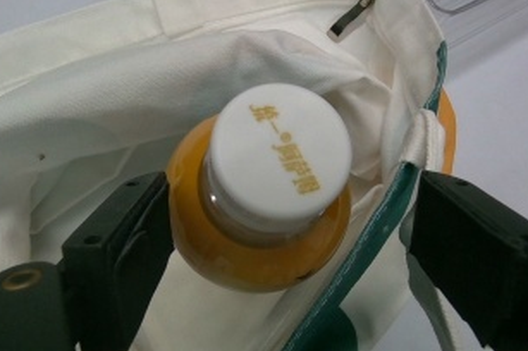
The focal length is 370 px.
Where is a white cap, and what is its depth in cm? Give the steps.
Position in the image: (279, 152)
Edge pixels: (207, 159), (349, 159)
Apparent size = 349 - 207 = 142 px
Actual size ~ 2.9 cm
Depth = focal length * actual size / apparent size = 370 * 2.9 / 142 = 7.6 cm
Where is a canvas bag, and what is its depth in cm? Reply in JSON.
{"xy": [52, 110], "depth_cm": 14.8}
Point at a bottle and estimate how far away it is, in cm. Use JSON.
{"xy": [260, 164], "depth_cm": 7.5}
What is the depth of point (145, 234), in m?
0.077
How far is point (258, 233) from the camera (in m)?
0.072
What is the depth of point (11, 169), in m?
0.178
